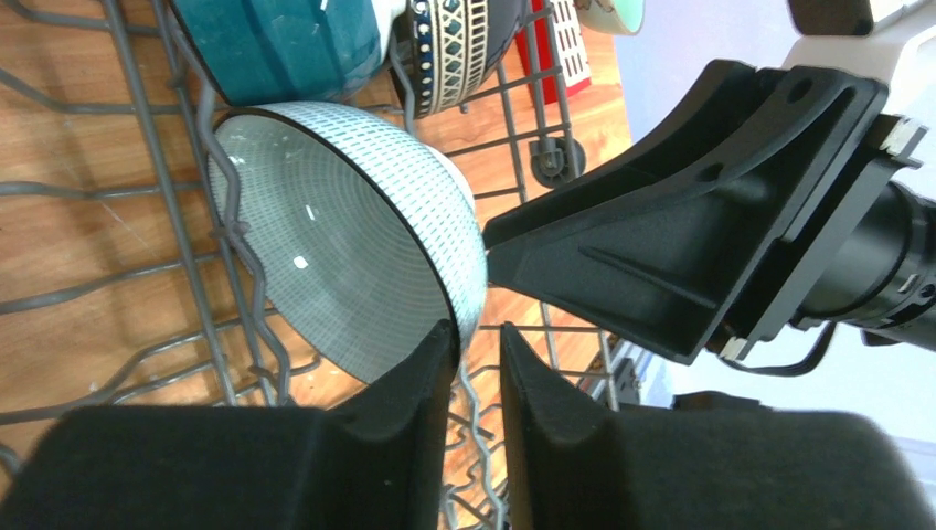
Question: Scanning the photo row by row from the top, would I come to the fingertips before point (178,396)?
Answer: yep

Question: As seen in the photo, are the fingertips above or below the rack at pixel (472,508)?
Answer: above

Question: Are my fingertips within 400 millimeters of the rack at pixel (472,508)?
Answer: yep

